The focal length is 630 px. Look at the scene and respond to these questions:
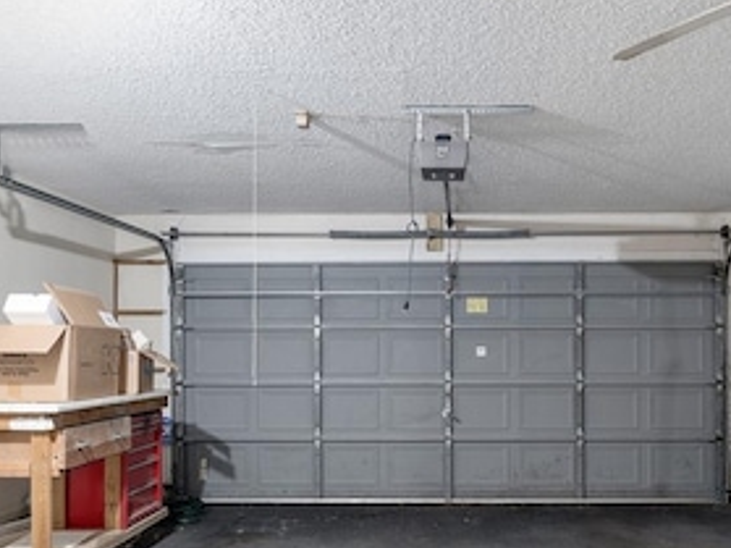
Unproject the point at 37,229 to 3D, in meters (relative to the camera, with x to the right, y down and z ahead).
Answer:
(-2.57, -0.29, 5.54)

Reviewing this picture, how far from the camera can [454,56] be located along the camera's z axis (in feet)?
9.56

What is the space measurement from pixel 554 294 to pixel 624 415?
1.33m

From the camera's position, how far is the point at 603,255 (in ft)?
19.2

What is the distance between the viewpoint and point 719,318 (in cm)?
560

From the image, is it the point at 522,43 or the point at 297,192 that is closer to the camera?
the point at 522,43

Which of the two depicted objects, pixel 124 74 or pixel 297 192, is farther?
pixel 297 192

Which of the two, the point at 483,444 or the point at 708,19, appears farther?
the point at 483,444

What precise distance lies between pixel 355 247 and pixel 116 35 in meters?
3.43

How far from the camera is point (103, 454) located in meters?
4.04

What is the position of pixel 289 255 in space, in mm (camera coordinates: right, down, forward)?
(-667, -121, 6244)

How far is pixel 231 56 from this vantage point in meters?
3.06

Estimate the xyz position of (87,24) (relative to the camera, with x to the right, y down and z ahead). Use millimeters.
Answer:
(-1078, -963, 2850)

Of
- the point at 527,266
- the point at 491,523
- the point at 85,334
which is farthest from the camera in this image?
the point at 527,266

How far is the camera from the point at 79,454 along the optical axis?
3.77m

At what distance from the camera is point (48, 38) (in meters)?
2.97

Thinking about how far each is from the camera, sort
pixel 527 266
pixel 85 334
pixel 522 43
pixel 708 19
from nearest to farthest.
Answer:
pixel 708 19
pixel 522 43
pixel 85 334
pixel 527 266

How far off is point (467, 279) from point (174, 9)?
388 centimetres

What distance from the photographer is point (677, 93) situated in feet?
10.4

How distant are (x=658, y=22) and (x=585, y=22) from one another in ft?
0.94

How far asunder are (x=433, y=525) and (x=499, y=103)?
11.1 feet

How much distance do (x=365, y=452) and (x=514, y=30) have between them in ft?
14.0

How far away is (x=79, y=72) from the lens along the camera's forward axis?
131 inches
